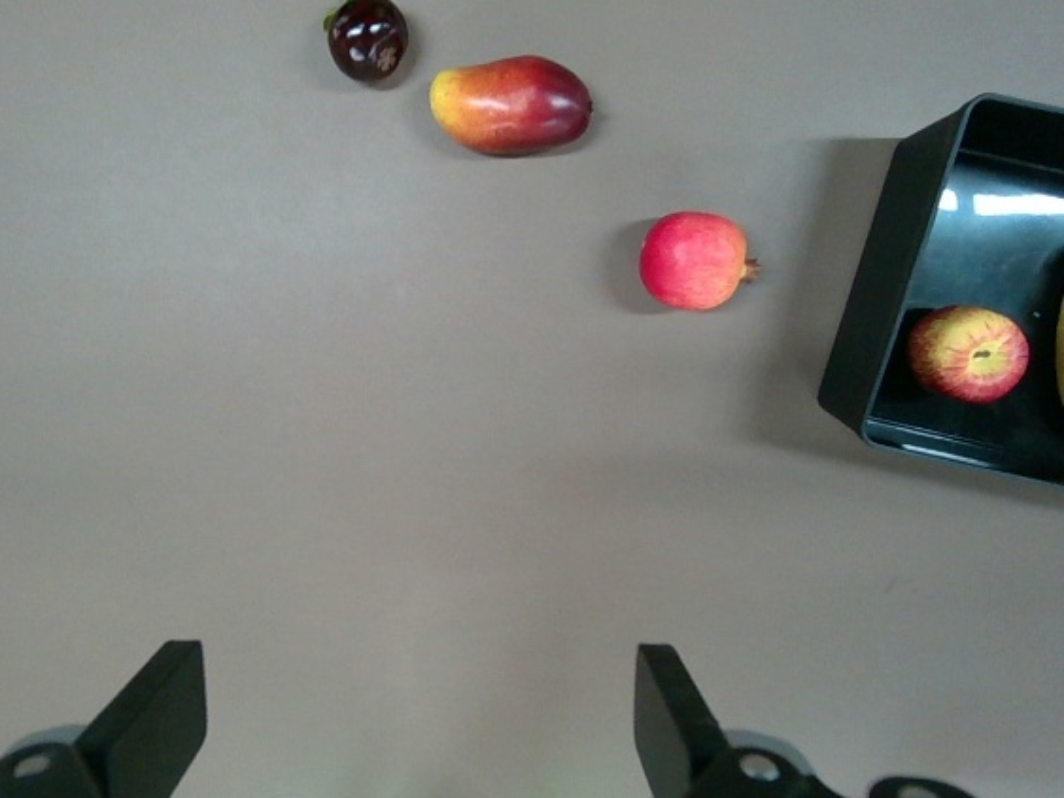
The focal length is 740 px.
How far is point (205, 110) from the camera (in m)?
0.601
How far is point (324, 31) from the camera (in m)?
0.584
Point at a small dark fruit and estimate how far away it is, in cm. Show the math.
Location: (369, 38)
Edges: (338, 68), (398, 7)
Apparent size = √((398 - 338)² + (68 - 7)²) = 86 px
True size ≈ 6.2 cm
Depth = focal length × true size / apparent size = 740 × 6.2 / 86 = 53.3 cm
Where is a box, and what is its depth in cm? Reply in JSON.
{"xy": [883, 284], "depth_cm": 53.7}
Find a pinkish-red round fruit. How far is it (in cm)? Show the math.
Location: (694, 260)
Edges: (639, 261), (751, 261)
Apparent size = 751 - 639 = 112 px
True size ≈ 8.2 cm
Depth = focal length × true size / apparent size = 740 × 8.2 / 112 = 54.2 cm
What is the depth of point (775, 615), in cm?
64.9
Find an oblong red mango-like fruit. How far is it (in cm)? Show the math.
Location: (509, 106)
Edges: (435, 119), (588, 94)
Apparent size = √((588 - 435)² + (119 - 94)²) = 155 px
True size ≈ 11.5 cm
Depth = focal length × true size / apparent size = 740 × 11.5 / 155 = 54.9 cm
